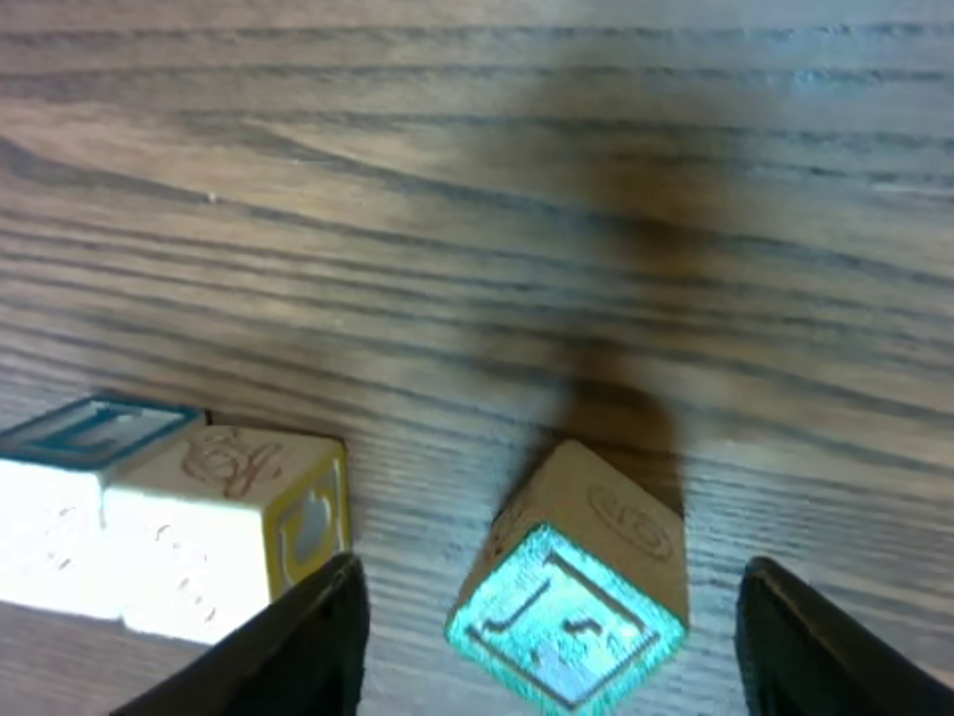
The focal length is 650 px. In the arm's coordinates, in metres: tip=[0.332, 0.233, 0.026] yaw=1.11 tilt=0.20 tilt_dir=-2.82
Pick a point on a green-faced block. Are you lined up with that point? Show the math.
Green-faced block: at (569, 615)
Spot straight below the gripper: (551, 576)
Gap right in the image ≈ 0.003 m
Gap up in the image ≈ -0.008 m
Image right, in the arm's axes = (cos(yaw), sin(yaw)) = (cos(1.11), sin(1.11)) = (0.445, 0.896)
Image up, in the arm's axes = (-sin(yaw), cos(yaw)) = (-0.896, 0.445)
Move = gap right × image right + gap up × image up = 0.003 × (0.445, 0.896) + (-0.008) × (-0.896, 0.445) = (0.009, -0.001) m
Target = tip + move = (0.332, 0.233) + (0.009, -0.001) = (0.341, 0.232) m
Distance to move = √(0.009² + (-0.001)²) = 0.009 m
Lined up (within 0.02 m)? 0.009 < 0.02, so yes
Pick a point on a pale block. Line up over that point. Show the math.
Pale block: at (225, 514)
Spot straight below the gripper: (551, 576)
Gap right in the image ≈ -0.055 m
Gap up in the image ≈ 0.004 m
Image right, in the arm's axes = (cos(yaw), sin(yaw)) = (cos(1.11), sin(1.11)) = (0.445, 0.896)
Image up, in the arm's axes = (-sin(yaw), cos(yaw)) = (-0.896, 0.445)
Move = gap right × image right + gap up × image up = -0.055 × (0.445, 0.896) + 0.004 × (-0.896, 0.445) = (-0.028, -0.048) m
Target = tip + move = (0.332, 0.233) + (-0.028, -0.048) = (0.304, 0.185) m
Distance to move = √((-0.028)² + (-0.048)²) = 0.056 m
Lined up before moving (within 0.02 m)? 0.056 ≥ 0.02, so no
